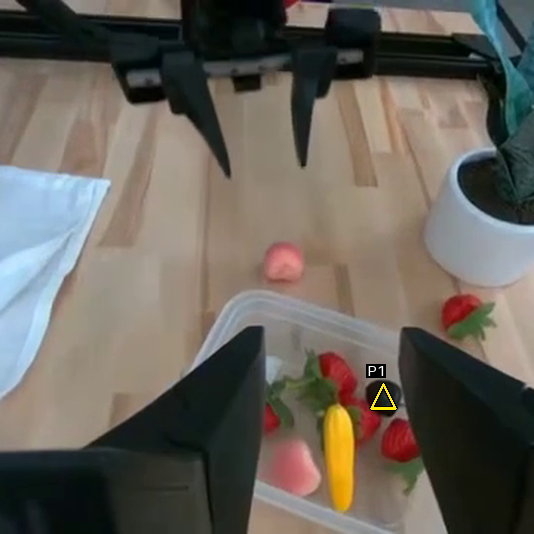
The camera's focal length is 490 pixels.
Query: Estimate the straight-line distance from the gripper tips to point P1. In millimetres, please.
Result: 229mm
